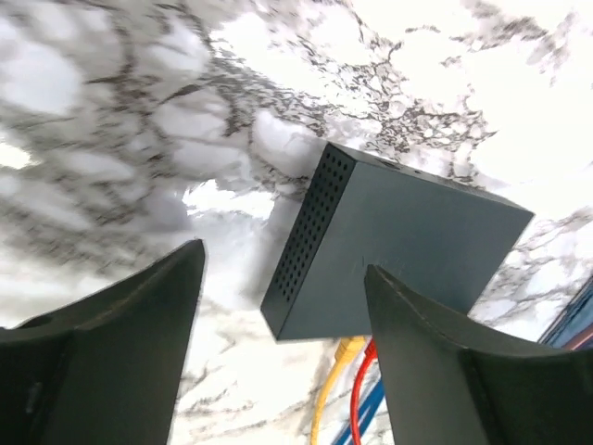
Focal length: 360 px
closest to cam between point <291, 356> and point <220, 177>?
point <220, 177>
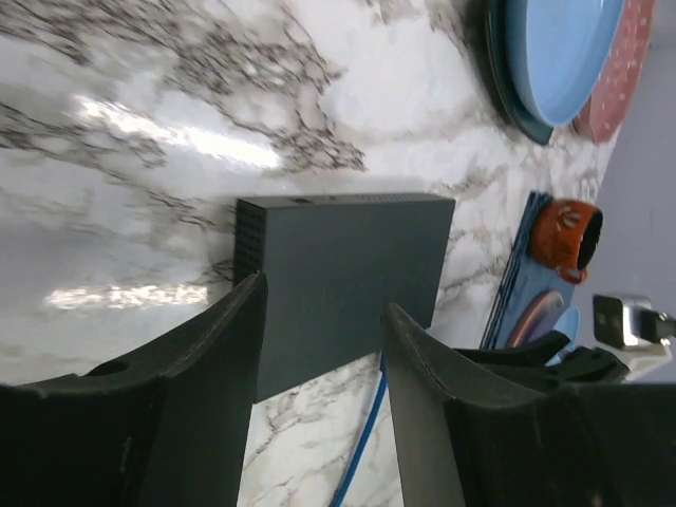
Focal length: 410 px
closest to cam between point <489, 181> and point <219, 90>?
point <219, 90>
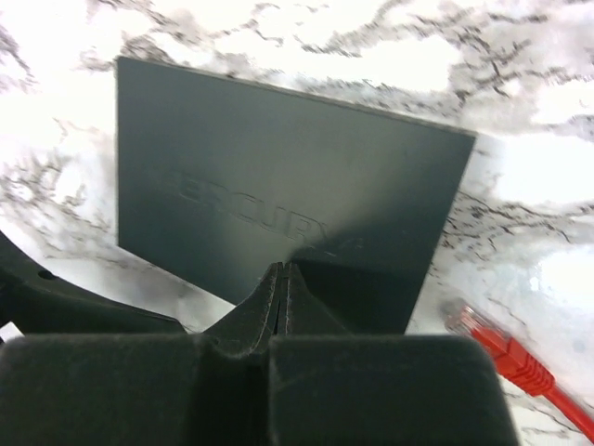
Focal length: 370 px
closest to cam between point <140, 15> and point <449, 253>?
point <449, 253>
